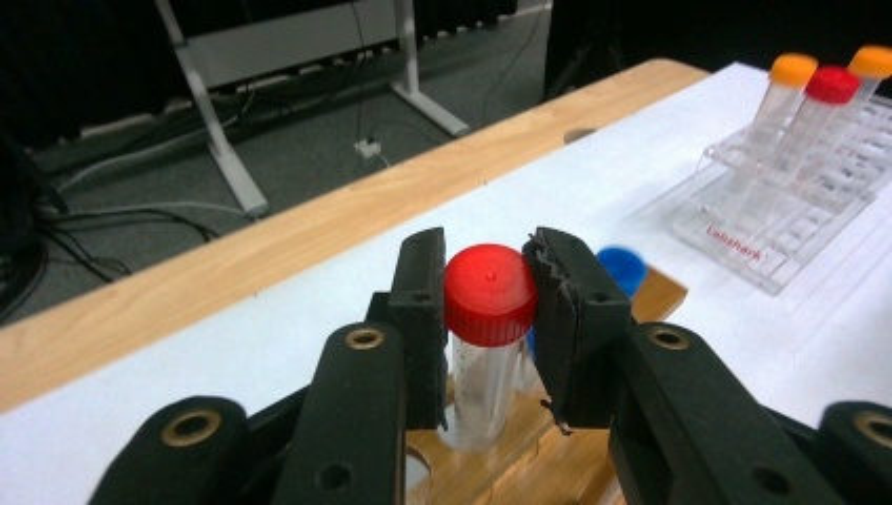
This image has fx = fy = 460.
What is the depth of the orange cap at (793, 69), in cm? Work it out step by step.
Actual size: about 2.0 cm
Opposite edges: (790, 86), (797, 53)
Apparent size = sqrt((797 - 790)^2 + (86 - 53)^2) = 34 px
Distance = focal length * actual size / apparent size = 460 * 2.0 / 34 = 27.1 cm
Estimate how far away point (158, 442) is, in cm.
5.4
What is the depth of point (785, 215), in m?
0.274
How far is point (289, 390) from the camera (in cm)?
25.3
